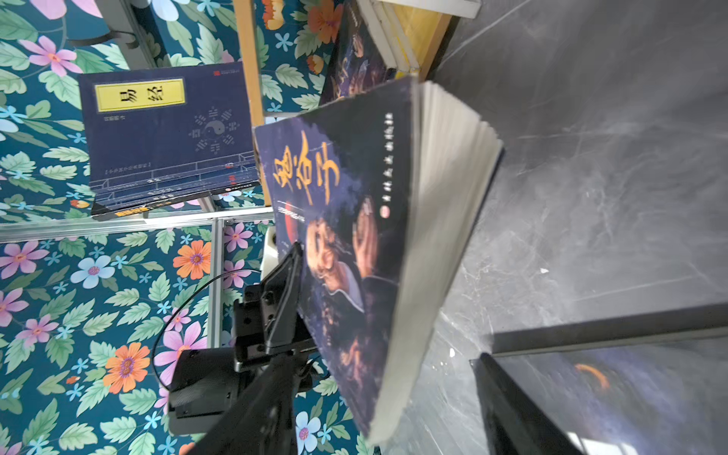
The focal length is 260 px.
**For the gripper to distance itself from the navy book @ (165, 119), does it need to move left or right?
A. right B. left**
A

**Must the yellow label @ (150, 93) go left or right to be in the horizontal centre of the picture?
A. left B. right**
B

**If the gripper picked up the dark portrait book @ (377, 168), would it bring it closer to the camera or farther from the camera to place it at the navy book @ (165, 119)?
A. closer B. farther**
B

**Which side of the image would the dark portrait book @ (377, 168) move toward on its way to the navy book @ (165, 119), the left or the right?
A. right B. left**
B

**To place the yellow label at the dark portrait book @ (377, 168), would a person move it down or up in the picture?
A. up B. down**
B

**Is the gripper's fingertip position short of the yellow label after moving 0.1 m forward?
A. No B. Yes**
B

